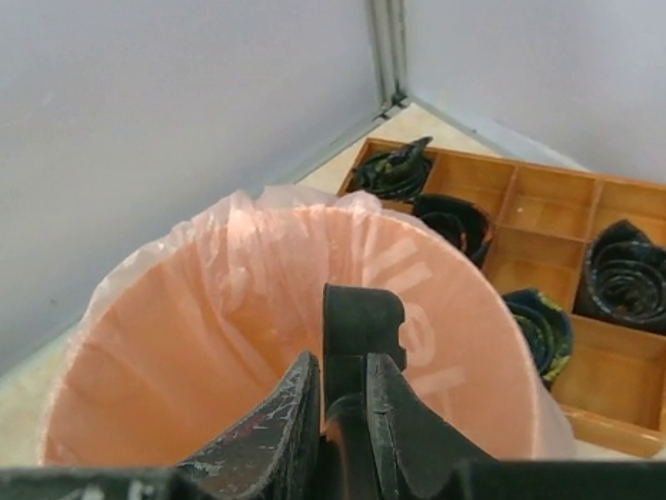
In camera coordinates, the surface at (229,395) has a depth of 14.9in.
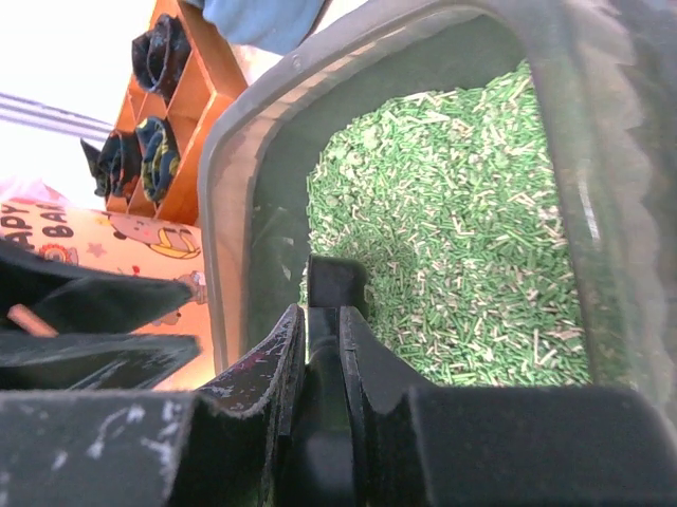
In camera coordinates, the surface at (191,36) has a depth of 17.4in.
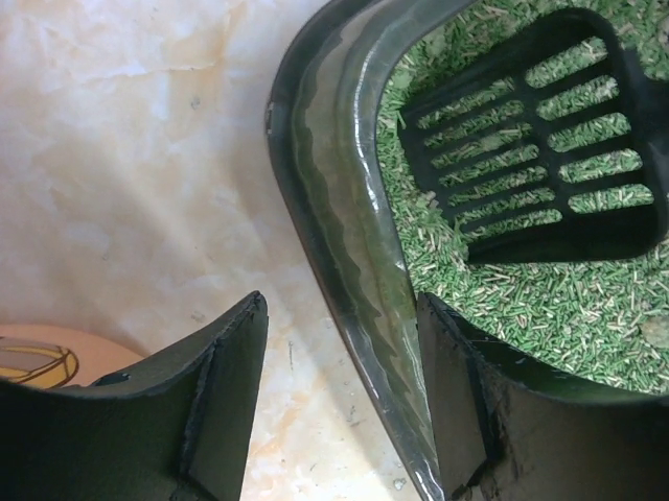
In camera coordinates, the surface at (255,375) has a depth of 5.2in.
